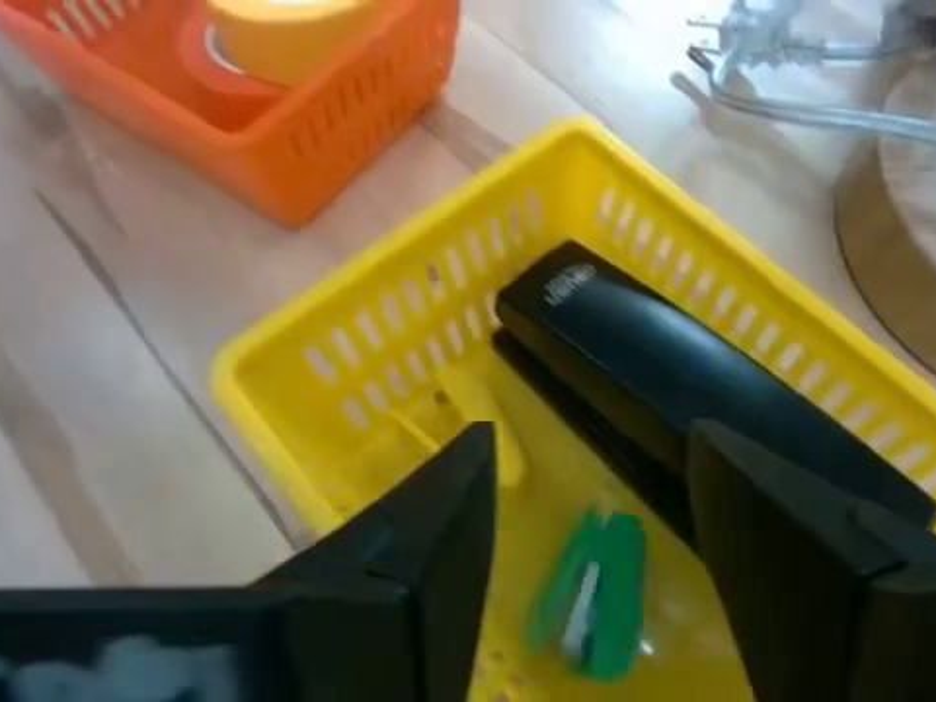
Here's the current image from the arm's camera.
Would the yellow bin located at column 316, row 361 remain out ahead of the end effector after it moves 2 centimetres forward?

yes

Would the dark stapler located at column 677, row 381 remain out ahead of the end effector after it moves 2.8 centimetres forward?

yes

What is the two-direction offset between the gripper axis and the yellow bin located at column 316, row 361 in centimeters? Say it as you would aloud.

left: six centimetres, then up: zero centimetres

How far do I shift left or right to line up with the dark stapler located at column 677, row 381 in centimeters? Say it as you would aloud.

right: two centimetres

